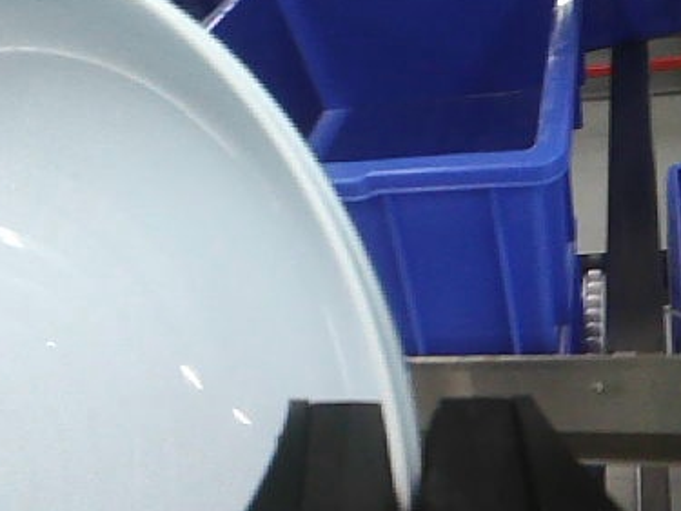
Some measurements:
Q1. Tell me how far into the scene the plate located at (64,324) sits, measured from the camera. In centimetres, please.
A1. 16 cm

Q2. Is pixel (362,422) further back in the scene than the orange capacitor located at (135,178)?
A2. orange capacitor not found

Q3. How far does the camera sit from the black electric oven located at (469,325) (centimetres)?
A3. not visible

